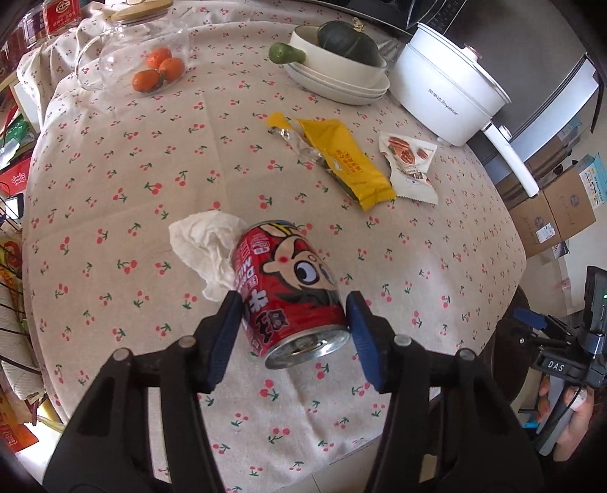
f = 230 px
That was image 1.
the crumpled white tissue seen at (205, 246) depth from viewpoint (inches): 6
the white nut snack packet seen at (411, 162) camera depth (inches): 10
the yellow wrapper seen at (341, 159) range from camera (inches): 10
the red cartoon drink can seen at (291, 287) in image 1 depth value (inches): 4
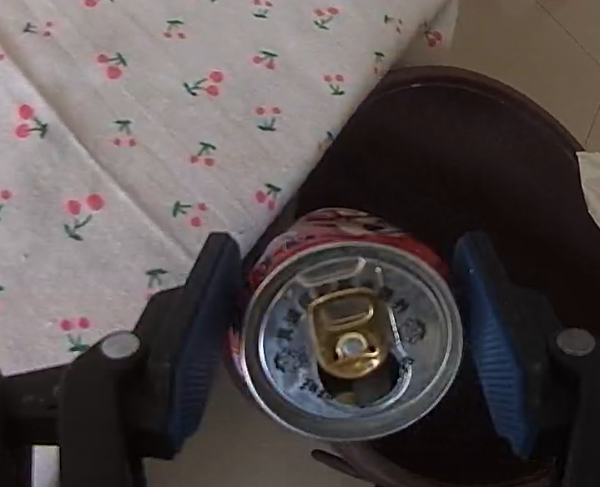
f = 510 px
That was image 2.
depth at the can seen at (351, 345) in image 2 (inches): 4
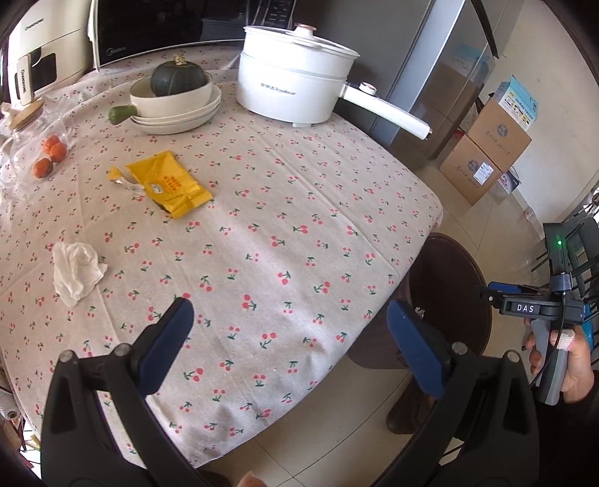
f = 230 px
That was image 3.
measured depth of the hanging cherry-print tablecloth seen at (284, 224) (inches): 11
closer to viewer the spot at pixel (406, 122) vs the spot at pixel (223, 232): spot at pixel (223, 232)
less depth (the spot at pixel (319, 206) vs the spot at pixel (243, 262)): spot at pixel (243, 262)
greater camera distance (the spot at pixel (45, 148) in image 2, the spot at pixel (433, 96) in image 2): spot at pixel (433, 96) in image 2
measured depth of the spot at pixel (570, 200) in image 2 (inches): 13
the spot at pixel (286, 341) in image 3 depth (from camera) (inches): 8
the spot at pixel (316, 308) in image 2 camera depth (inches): 4
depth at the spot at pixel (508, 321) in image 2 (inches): 4
